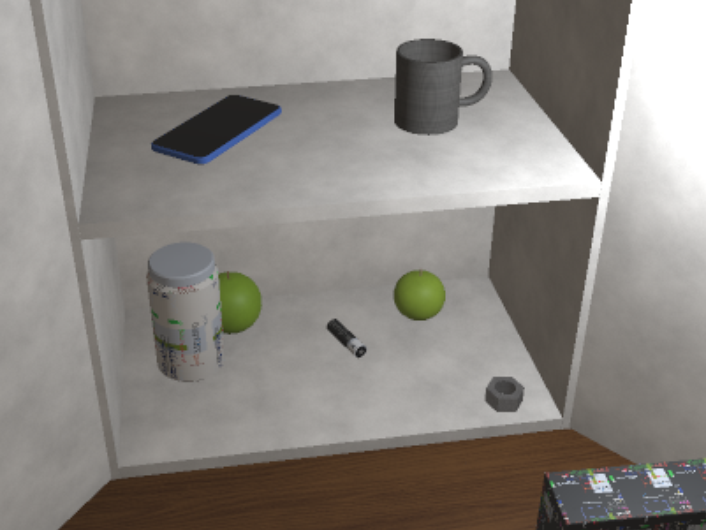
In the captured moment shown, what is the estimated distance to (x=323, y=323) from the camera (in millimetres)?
1259

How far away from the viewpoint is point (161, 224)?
886mm

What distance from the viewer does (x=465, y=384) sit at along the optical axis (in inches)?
45.74

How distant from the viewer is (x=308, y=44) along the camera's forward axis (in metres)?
1.12

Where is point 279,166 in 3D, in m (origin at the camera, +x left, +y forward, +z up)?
(0.075, 0.968, 0.099)

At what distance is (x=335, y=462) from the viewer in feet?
3.53

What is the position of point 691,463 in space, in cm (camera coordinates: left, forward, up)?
(-29.1, 84.8, -17.1)

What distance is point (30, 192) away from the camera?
81.4 centimetres

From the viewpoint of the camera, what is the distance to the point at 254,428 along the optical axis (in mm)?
1094

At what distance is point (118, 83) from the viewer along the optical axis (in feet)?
3.63

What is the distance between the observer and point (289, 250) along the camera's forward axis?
127.3cm
